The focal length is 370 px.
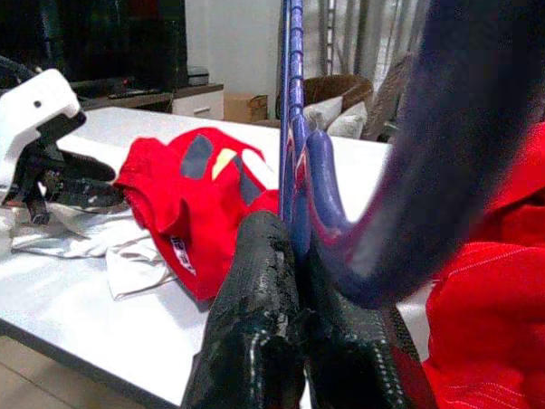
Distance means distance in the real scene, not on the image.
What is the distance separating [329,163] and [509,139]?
3.4 cm

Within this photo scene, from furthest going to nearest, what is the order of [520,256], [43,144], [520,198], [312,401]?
[43,144]
[520,198]
[520,256]
[312,401]

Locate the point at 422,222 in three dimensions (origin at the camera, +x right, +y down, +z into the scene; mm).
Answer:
(19, 2, 46)

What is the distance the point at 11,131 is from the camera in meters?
0.276

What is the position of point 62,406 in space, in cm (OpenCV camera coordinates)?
(-54.4, 52.5, 93.3)

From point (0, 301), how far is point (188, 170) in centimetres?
18.3

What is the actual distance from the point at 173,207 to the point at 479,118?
12.04 inches

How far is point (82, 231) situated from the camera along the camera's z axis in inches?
13.61

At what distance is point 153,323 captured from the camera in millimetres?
256

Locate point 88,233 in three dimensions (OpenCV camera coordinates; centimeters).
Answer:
(-17.5, 2.8, 34.2)

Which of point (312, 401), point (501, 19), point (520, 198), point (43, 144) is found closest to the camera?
point (501, 19)

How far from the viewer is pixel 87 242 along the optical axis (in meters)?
0.336

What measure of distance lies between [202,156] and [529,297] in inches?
11.32

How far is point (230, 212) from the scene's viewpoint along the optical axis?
330mm

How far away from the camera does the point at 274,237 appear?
2.99 inches

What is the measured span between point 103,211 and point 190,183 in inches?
4.07

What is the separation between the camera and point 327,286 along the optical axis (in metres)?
0.064

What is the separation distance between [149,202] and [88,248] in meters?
0.068

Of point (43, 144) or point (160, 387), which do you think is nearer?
point (160, 387)

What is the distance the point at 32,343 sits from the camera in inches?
10.08

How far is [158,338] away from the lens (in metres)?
0.244

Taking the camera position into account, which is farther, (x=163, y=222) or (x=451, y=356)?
(x=163, y=222)

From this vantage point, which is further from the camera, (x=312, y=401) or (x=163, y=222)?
(x=163, y=222)
